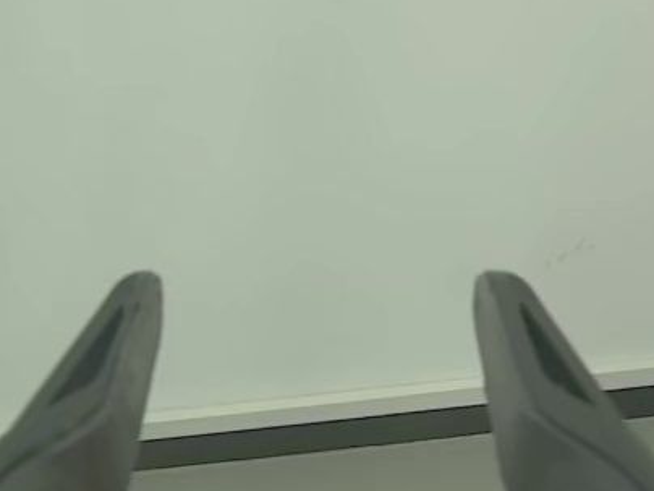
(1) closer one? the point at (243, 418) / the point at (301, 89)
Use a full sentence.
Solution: Looking at the point at (243, 418) and the point at (301, 89), the camera sits closer to the point at (301, 89).
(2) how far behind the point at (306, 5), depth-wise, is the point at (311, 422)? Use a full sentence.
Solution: The point at (311, 422) sits deeper in the scene than the point at (306, 5), by 6.0 in.
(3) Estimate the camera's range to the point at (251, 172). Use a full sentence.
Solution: The point at (251, 172) has a depth from the camera of 26.5 in.
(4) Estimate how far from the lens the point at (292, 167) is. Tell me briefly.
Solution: The depth of the point at (292, 167) is 26.6 in.
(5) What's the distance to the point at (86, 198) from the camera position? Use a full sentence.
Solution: The estimated depth of the point at (86, 198) from the camera is 26.3 in.
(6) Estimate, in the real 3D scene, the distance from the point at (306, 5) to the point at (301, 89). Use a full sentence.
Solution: The vector from the point at (306, 5) to the point at (301, 89) has a length of 2.6 in.
